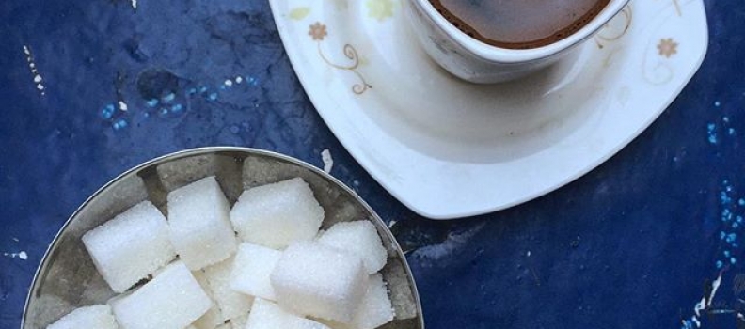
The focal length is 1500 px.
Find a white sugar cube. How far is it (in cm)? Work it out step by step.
Position in the image: (320, 281)
Edges: (274, 269), (364, 294)
Apparent size = √((364 - 274)² + (294 - 269)²) = 93 px
Physical size ≈ 2.1 cm
Distance from the camera = focal length × physical size / apparent size = 1500 × 2.1 / 93 = 33.9 cm
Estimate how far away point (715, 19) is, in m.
0.369
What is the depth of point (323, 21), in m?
0.357
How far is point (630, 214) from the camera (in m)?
0.372
